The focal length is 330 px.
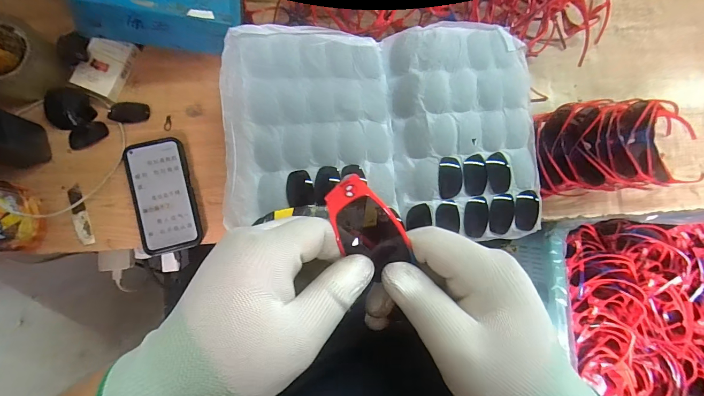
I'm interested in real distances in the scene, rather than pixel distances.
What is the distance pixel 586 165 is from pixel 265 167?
0.470 meters

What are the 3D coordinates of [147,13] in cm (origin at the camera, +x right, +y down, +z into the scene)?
(-25.3, -22.9, 41.1)

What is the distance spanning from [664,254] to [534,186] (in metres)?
0.528

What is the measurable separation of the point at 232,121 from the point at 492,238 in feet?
1.213

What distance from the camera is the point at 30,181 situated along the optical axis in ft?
1.551

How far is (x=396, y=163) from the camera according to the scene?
45.4 centimetres

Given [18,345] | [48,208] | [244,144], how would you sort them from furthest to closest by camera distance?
[18,345] → [48,208] → [244,144]

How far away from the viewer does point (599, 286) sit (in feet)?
2.062

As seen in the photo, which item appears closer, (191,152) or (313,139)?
(313,139)

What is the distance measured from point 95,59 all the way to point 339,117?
37.9 centimetres

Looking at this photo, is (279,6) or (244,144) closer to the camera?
(244,144)

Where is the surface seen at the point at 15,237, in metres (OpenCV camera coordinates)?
(-0.421, 0.049, 0.414)

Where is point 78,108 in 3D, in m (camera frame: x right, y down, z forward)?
(-0.413, -0.135, 0.501)

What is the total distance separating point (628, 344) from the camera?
25.18 inches

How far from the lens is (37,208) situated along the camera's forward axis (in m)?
0.456

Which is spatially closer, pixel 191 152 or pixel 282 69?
pixel 282 69

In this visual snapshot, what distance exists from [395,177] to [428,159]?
0.163ft

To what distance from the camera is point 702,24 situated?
0.640m

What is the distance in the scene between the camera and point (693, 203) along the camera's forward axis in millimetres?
603

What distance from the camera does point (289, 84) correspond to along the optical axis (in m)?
0.412

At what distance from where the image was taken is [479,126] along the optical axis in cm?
45.2

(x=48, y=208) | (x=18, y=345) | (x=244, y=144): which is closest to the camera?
(x=244, y=144)

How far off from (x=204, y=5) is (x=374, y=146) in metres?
0.289
